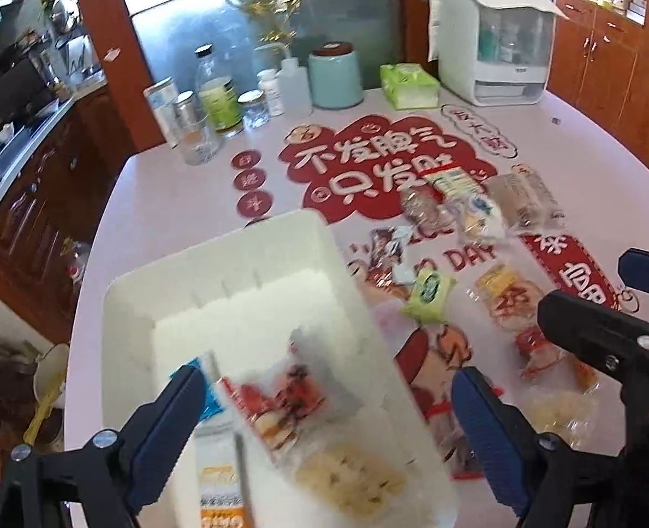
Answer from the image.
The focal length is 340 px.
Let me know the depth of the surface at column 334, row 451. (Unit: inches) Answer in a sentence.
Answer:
The distance between the lens and the surface at column 334, row 451 is 9.1 inches.
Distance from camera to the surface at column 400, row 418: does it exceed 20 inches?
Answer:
nope
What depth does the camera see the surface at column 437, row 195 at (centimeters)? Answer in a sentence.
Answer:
In this image, the depth of the surface at column 437, row 195 is roughly 45.2 centimeters.
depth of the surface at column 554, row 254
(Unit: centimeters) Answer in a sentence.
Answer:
In this image, the depth of the surface at column 554, row 254 is roughly 36.3 centimeters.
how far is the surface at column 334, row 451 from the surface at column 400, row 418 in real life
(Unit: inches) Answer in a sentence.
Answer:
The Euclidean distance from the surface at column 400, row 418 to the surface at column 334, row 451 measures 2.3 inches.
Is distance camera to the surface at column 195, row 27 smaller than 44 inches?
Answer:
yep
